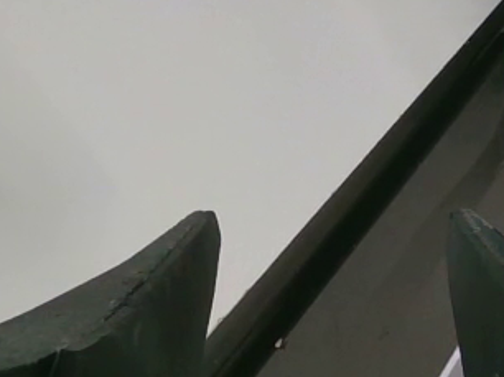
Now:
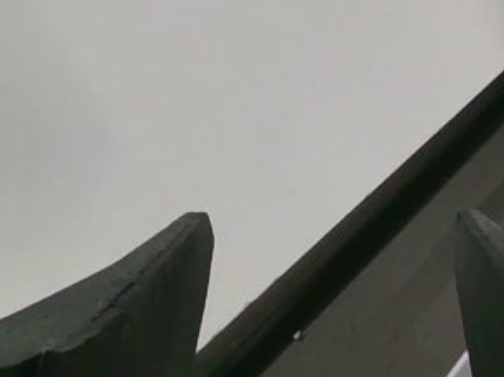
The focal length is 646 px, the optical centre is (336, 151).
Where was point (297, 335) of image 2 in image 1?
[279, 343]
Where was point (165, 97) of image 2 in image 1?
[99, 129]
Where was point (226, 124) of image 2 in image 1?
[168, 145]
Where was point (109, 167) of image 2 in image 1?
[51, 206]
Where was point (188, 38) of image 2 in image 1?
[114, 67]
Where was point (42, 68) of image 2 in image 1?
out of view
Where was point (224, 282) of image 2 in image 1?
hidden
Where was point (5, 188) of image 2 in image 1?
out of view
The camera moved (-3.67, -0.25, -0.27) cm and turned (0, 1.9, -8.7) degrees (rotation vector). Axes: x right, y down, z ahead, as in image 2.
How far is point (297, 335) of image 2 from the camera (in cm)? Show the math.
Match in image 1: (279, 343)
Lens distortion: small
Corrected for the turn = (279, 343) rotated by (0, -1.9, 8.7) degrees = (229, 331)
Disparity in x = 229 - 297 = -68 px
Pixels from centre = 229 - 336 = -107 px
Depth = (focal length * move right - pixels from centre * move ahead) / disparity = (646 * (-3.67) - (-107) * (-0.27)) / (-68) = (-2370.82 - 28.89) / (-68) = -2399.71 / (-68) = 35.3 cm
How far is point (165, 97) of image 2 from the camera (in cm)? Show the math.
Match in image 1: (99, 129)
Lens distortion: small
Corrected for the turn = (99, 129) rotated by (0, -1.9, 8.7) degrees = (81, 91)
Disparity in x = 81 - 165 = -84 px
Pixels from centre = 81 - 336 = -255 px
Depth = (focal length * move right - pixels from centre * move ahead) / disparity = (646 * (-3.67) - (-255) * (-0.27)) / (-84) = (-2370.82 - 68.85) / (-84) = -2439.67 / (-84) = 29.0 cm
